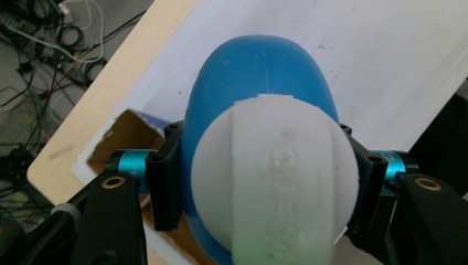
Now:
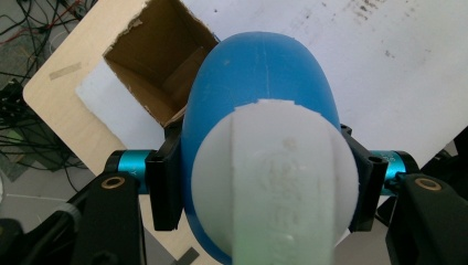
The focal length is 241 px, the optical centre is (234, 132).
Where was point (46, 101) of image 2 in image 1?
[47, 179]
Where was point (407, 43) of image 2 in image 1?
[340, 100]
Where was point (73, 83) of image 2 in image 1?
[69, 161]
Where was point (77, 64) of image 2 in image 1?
[71, 145]
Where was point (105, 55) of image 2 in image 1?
[87, 159]
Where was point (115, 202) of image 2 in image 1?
on the gripper
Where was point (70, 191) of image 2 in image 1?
hidden
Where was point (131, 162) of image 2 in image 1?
on the gripper
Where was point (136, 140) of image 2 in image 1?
hidden
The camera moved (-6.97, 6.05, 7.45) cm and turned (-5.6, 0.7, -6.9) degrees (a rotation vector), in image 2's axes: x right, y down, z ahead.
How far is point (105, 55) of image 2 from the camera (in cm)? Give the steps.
Same point in image 1: (87, 159)
Lens distortion: small
Corrected for the turn = (87, 159) rotated by (5.6, -0.7, 6.9) degrees = (83, 117)
Shift in y = 117 - 55 = 62 px
Pixels from centre = 117 - 132 = -15 px
Depth = (focal length · move down - pixels from centre · move ahead) / shift = (241 · 6.05 - (-15) · 7.45) / 62 = (1458.05 - (-111.75)) / 62 = 1569.8 / 62 = 25.3 cm
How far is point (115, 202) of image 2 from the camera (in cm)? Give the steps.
Same point in image 1: it moves with the camera, so can't triangulate
Depth ≈ 6.3 cm
